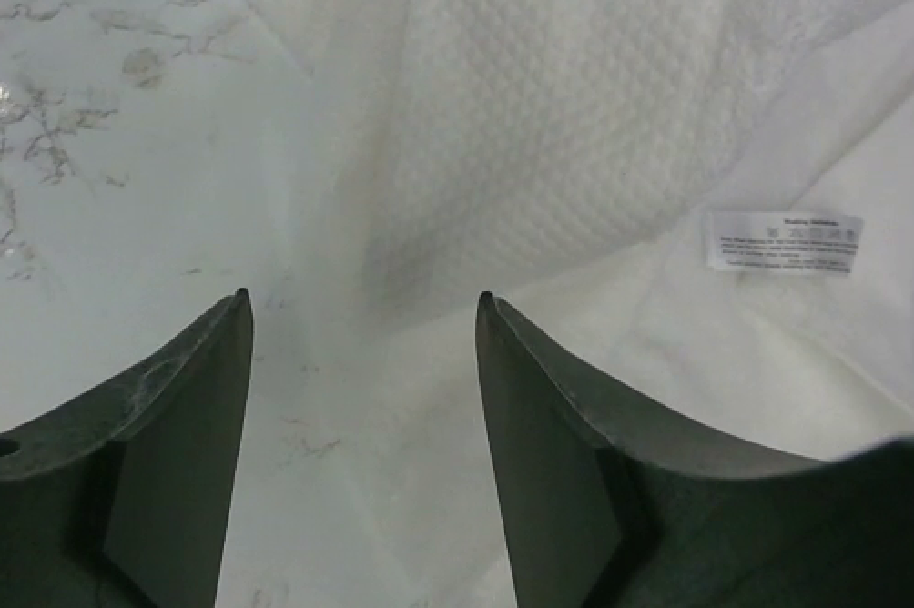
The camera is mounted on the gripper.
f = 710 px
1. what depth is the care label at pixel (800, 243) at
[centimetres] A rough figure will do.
30 centimetres
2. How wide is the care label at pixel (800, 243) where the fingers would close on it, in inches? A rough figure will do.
1 inch
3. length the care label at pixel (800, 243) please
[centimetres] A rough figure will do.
7 centimetres
